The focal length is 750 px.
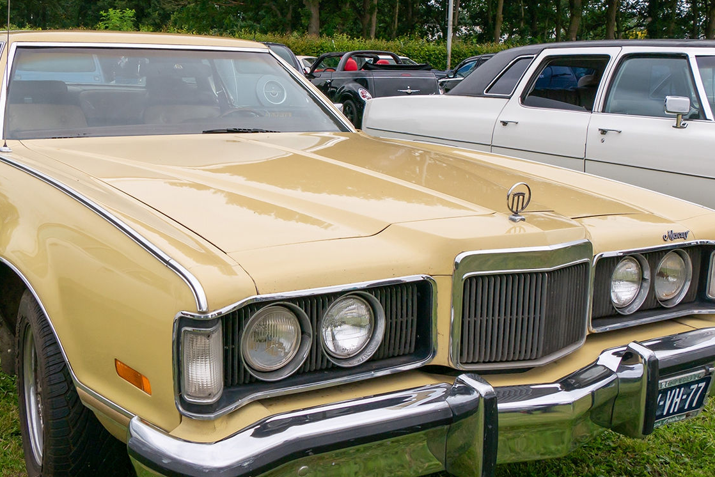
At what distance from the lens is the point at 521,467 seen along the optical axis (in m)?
2.72

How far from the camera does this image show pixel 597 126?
218 inches

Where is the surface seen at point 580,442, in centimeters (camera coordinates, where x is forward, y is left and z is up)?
(207, -61, -56)

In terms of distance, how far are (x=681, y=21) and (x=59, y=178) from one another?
44.6 meters

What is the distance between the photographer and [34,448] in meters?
2.38

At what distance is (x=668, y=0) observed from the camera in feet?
131

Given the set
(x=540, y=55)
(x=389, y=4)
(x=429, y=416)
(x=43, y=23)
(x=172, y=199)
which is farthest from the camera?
(x=43, y=23)

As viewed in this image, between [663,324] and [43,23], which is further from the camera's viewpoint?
[43,23]

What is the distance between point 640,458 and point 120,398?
1999 mm

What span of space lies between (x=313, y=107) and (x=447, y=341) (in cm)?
206

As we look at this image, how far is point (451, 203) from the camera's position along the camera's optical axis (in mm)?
2284

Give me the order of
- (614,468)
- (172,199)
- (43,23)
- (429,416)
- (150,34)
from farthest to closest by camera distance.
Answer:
(43,23), (150,34), (614,468), (172,199), (429,416)

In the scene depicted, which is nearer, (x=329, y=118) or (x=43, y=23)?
(x=329, y=118)

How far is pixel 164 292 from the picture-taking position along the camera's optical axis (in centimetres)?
167

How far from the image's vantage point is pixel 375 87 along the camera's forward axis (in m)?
13.3

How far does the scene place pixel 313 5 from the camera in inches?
1266

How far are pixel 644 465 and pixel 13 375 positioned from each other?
94.1 inches

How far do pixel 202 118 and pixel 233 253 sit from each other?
167 cm

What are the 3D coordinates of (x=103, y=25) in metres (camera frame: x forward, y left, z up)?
(27.65, 9.50, 7.97)

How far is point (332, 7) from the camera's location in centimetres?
3596

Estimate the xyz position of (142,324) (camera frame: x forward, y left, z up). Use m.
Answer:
(1.71, 0.50, -0.20)

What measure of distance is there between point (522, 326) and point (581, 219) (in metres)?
0.54
